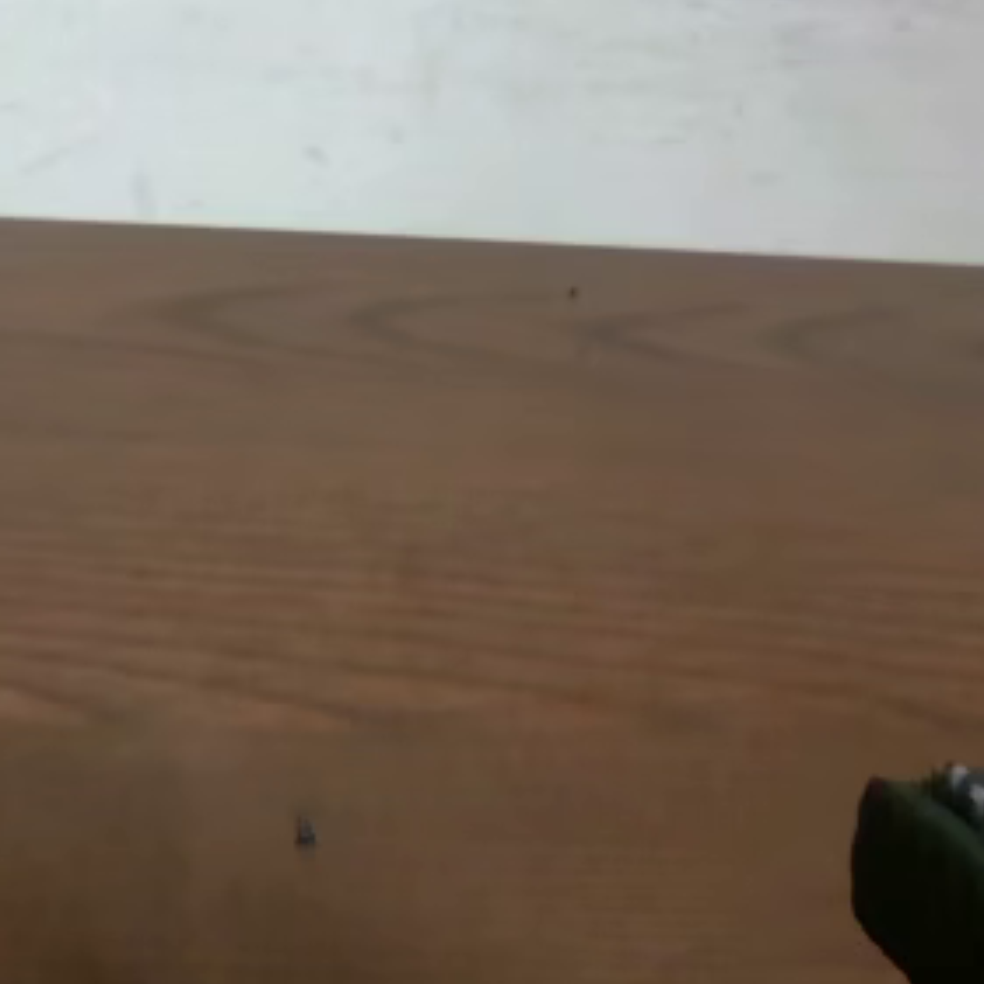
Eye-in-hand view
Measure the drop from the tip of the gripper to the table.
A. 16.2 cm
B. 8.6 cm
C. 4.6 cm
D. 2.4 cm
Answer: A
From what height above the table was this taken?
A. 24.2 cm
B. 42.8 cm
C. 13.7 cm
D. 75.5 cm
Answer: A
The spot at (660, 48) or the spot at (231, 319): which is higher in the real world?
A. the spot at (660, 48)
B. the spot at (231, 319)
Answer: A
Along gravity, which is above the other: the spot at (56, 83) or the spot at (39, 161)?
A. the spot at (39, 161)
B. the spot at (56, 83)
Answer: B
